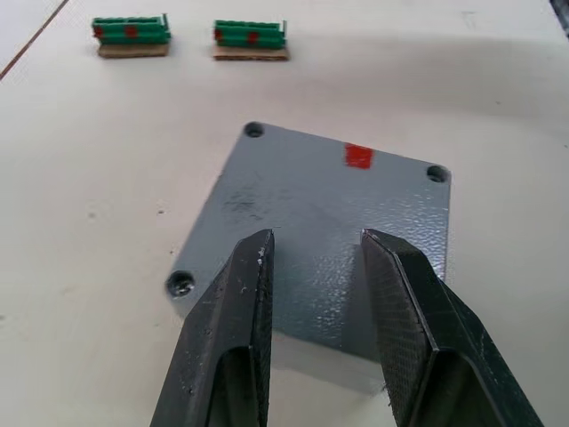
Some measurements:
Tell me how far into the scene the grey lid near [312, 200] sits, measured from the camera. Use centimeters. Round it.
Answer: 11 cm.
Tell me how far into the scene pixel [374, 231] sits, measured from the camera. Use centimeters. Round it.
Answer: 10 cm.
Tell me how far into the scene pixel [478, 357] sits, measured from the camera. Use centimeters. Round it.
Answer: 6 cm.
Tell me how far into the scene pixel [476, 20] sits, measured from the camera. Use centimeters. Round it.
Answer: 26 cm.
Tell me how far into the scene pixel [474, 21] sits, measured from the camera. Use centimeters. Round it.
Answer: 26 cm.
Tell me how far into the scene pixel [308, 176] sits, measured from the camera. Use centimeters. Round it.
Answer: 11 cm.
